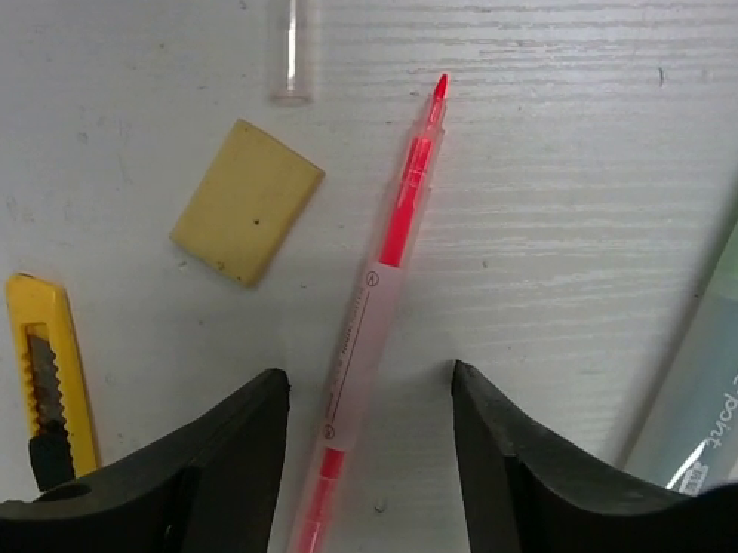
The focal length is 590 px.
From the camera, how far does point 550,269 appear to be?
0.472 ft

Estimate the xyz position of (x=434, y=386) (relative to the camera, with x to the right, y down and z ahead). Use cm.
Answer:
(1.7, 2.8, 15.0)

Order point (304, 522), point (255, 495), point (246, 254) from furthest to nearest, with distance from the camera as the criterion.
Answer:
point (304, 522) → point (246, 254) → point (255, 495)

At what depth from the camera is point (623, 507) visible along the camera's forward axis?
0.193ft

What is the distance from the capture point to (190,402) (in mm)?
153

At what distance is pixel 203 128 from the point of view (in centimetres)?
14.3

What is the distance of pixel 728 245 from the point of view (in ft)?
0.453

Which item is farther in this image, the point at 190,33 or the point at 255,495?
the point at 190,33

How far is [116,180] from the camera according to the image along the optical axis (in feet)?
0.478

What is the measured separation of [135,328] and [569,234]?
0.112 metres

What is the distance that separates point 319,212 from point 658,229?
0.273 ft

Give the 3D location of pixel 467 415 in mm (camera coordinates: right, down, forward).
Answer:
(20, 29, 120)

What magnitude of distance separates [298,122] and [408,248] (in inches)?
1.56

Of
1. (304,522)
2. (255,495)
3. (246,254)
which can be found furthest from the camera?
(304,522)

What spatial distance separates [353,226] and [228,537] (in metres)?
0.077

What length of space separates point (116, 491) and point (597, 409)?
0.389ft

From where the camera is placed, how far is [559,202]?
0.142 metres

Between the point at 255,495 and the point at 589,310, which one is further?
the point at 589,310

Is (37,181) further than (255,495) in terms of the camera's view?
Yes

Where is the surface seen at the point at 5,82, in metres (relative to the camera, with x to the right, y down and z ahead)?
(-0.086, -0.046, 0.143)

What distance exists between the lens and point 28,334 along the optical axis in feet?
0.493

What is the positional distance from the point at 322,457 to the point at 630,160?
107 mm

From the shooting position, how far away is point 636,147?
0.139 meters
